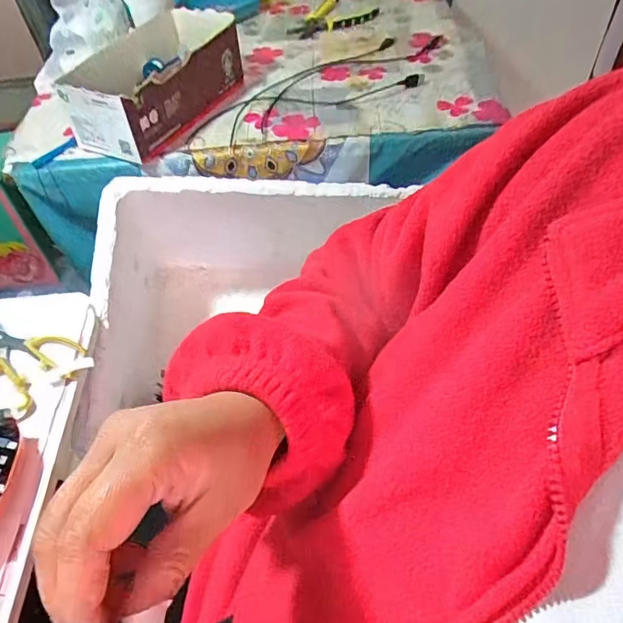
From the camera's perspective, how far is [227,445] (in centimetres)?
21.7

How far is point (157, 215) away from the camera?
2.155 feet

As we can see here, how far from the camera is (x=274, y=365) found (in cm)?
27.3

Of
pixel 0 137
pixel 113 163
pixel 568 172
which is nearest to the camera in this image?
pixel 568 172

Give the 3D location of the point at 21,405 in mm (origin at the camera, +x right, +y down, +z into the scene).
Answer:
(-273, 88, 461)

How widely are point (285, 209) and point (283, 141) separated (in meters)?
0.11

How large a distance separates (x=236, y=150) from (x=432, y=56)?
15.03 inches

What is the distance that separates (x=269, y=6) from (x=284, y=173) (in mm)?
507

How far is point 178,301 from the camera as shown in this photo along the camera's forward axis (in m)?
0.80

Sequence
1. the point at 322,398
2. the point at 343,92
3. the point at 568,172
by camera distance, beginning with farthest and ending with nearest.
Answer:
the point at 343,92
the point at 322,398
the point at 568,172

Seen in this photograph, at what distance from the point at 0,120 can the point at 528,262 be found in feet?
3.17

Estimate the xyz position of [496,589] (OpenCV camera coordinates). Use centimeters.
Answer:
(7.6, 11.4, 20.5)

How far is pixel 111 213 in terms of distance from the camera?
0.60 meters

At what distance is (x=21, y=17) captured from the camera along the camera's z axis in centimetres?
80.0

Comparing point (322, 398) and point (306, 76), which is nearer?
point (322, 398)

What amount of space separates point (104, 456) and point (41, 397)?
0.34 meters

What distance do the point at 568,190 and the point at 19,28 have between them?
90.0 cm

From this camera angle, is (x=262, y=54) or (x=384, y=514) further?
(x=262, y=54)

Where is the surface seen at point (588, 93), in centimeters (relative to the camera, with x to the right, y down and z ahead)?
(13.5, -10.6, 25.8)

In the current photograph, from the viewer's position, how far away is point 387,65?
0.85 meters

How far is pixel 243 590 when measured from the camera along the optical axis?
0.36 meters

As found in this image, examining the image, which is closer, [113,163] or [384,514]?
[384,514]

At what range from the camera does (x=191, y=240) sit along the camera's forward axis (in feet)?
2.38
